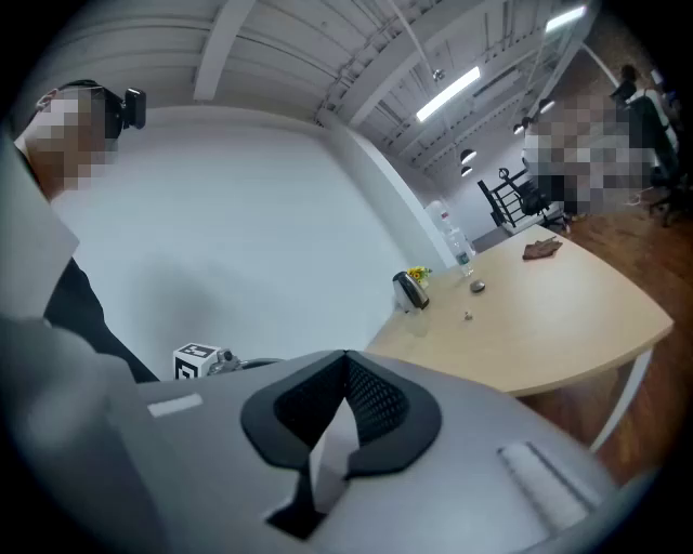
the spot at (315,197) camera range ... 1.05 meters
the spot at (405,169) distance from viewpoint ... 3.65 meters
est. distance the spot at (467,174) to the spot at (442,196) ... 1.07 meters
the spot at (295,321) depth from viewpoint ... 0.65 meters
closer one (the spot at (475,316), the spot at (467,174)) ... the spot at (475,316)
